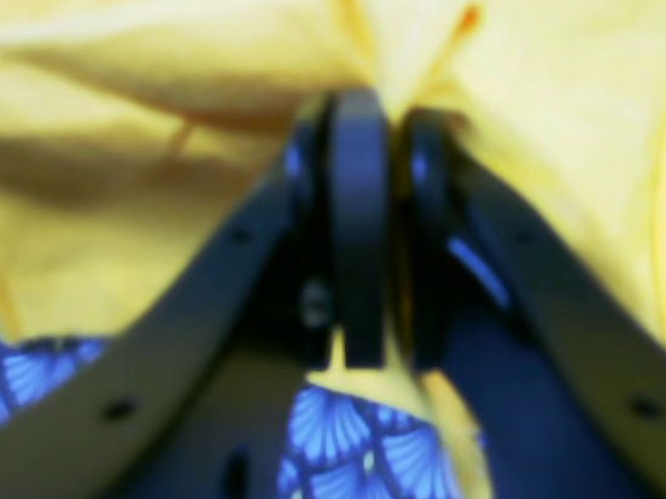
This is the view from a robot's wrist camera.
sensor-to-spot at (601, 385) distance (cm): 6.0
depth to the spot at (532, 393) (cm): 7.1
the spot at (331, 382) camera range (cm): 21.7
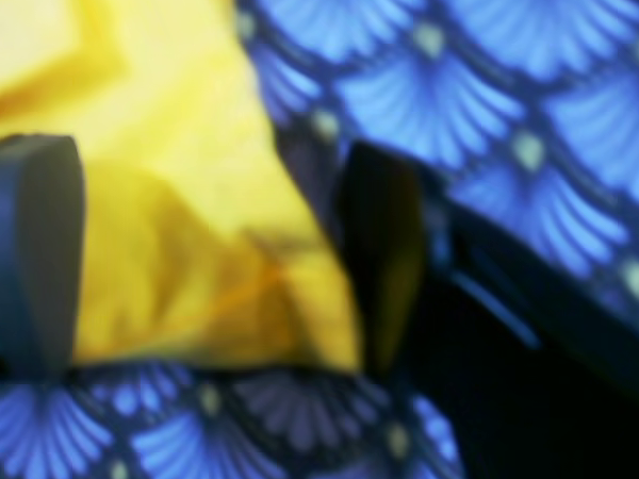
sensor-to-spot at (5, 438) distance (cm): 12.0
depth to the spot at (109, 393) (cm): 12.0
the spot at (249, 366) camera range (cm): 11.7
